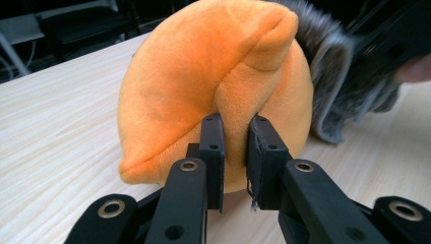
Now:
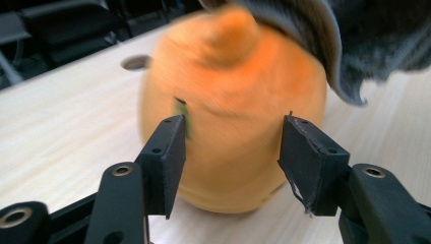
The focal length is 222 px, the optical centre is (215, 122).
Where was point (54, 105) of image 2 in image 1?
[68, 91]
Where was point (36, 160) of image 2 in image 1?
[50, 138]
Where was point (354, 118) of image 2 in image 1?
hidden
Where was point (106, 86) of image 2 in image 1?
[117, 76]
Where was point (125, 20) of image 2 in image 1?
[136, 24]
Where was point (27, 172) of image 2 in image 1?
[42, 148]
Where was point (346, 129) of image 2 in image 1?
hidden
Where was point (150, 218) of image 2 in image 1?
hidden
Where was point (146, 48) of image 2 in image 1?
hidden
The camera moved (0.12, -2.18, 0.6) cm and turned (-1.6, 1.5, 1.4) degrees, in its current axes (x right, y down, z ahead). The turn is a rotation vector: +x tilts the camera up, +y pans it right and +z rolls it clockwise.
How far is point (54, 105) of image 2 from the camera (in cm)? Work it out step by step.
In image 1: (68, 91)
Lens distortion: small
With the camera's turn undone = (68, 91) rotated by (1.6, -1.5, -1.4) degrees = (58, 88)
Parallax in y = 88 − 105 = -17 px
Pixels from centre = 88 − 122 = -34 px
Depth = (focal length × move down − pixels from centre × move ahead) / parallax = (222 × (-2.18) − (-34) × 0.6) / (-17) = (-483.96 − (-20.4)) / (-17) = -463.56 / (-17) = 27.3 cm
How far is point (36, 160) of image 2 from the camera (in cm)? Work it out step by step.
In image 1: (50, 138)
Lens distortion: small
With the camera's turn undone = (50, 138) rotated by (1.6, -1.5, -1.4) degrees = (42, 136)
Parallax in y = 136 − 160 = -24 px
Pixels from centre = 136 − 122 = 14 px
Depth = (focal length × move down − pixels from centre × move ahead) / parallax = (222 × (-2.18) − 14 × 0.6) / (-24) = (-483.96 − 8.4) / (-24) = -492.36 / (-24) = 20.5 cm
